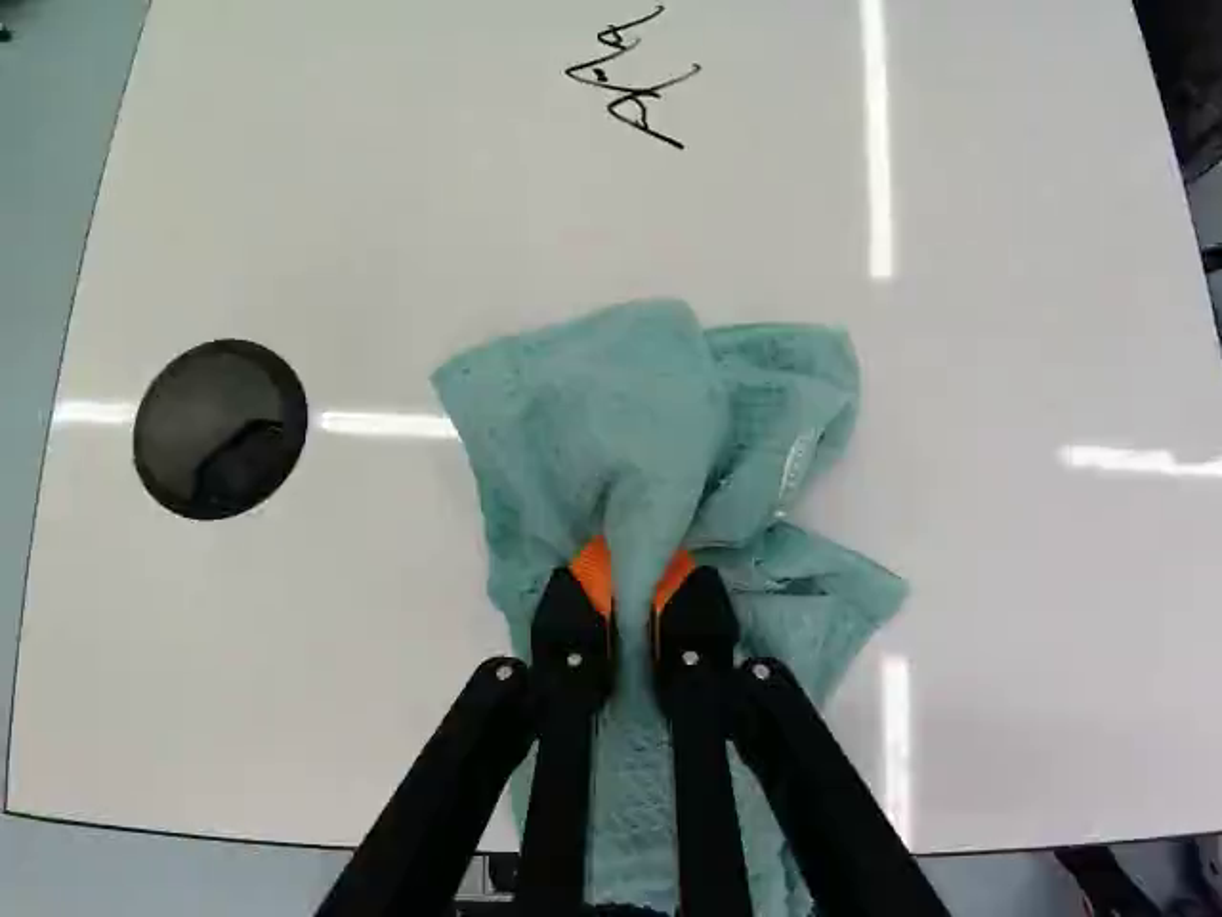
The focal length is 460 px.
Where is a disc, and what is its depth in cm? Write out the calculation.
Pixel: (218, 432)
Endpoints: (152, 496), (285, 364)
Apparent span = sqrt((285 - 152)^2 + (496 - 364)^2) = 187 px
Physical span: about 9.0 cm
Depth = focal length * physical span / apparent span = 460 * 9.0 / 187 = 22.1 cm
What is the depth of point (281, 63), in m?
0.251
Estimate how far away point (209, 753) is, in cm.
20.1
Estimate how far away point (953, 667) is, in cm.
20.2
